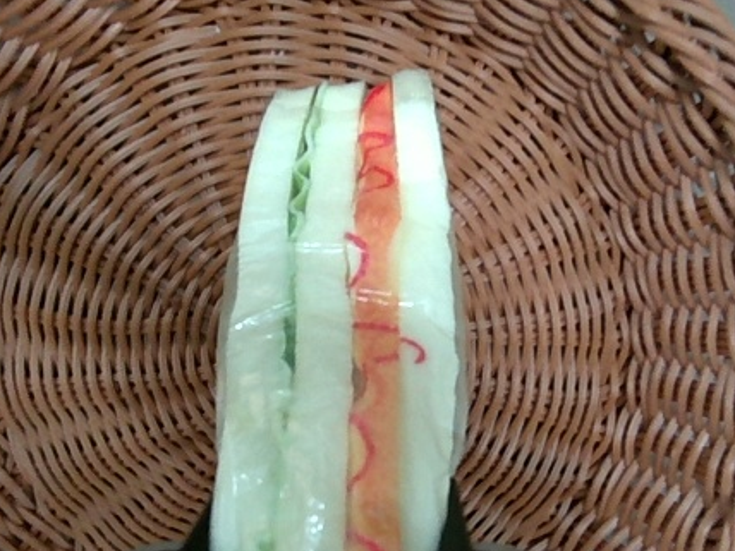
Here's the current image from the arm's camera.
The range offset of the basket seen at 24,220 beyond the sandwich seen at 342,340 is 3.1 inches.
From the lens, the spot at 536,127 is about 8.2 inches away.
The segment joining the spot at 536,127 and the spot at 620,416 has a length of 3.9 inches.
